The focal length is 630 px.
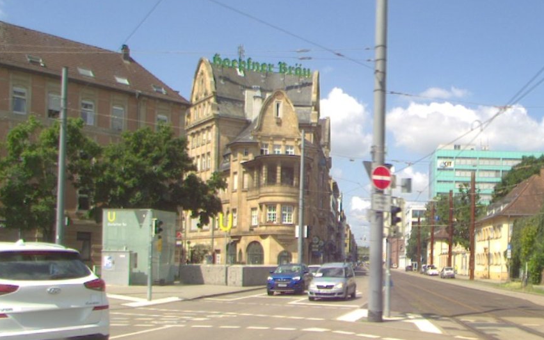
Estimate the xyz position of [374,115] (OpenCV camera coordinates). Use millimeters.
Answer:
(2690, -1352, 16331)

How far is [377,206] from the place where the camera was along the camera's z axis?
52.3ft

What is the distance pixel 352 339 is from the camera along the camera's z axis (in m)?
11.4

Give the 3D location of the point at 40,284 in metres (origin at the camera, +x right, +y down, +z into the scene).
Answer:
(-2.51, 1.24, 7.34)

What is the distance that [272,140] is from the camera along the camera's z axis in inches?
2898

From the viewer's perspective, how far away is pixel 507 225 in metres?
70.4

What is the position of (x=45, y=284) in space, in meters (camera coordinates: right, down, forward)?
(-2.47, 1.24, 7.37)

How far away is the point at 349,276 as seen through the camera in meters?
26.9

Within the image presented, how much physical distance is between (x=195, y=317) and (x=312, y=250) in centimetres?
6415

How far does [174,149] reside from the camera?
162 feet

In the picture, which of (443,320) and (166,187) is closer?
(443,320)

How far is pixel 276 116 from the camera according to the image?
74.0m

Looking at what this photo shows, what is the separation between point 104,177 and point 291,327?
36348 mm

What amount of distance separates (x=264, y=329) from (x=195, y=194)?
38859 millimetres

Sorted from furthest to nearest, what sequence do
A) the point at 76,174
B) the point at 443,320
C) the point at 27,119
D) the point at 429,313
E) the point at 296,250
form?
the point at 296,250
the point at 76,174
the point at 27,119
the point at 429,313
the point at 443,320

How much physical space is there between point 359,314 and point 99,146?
113ft

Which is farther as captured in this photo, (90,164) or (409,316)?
(90,164)

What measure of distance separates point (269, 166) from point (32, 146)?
32.9 metres

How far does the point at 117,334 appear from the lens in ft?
25.8

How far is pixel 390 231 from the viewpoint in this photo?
17295mm

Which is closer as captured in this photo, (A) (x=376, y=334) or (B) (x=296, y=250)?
(A) (x=376, y=334)

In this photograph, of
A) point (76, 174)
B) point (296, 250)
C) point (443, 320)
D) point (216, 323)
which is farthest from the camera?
point (296, 250)

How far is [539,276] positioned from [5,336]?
55373 mm
